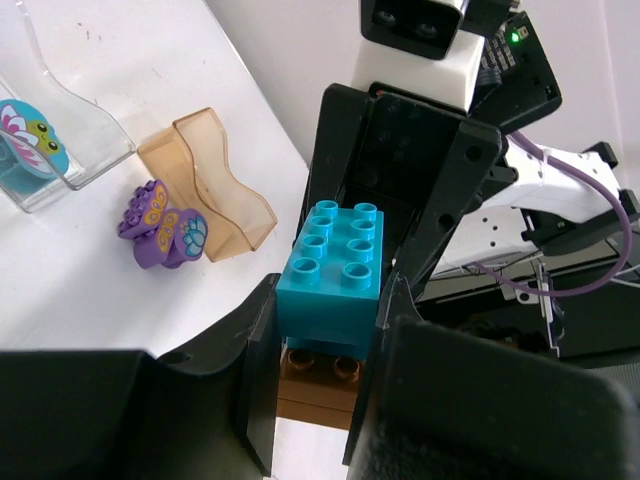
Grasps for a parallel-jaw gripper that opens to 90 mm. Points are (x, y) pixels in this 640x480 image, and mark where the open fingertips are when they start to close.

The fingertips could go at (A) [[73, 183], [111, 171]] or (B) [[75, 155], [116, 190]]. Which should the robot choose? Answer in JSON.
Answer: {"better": "B", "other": "too_narrow"}

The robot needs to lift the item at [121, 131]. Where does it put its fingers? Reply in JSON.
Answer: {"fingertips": [[101, 138], [109, 202]]}

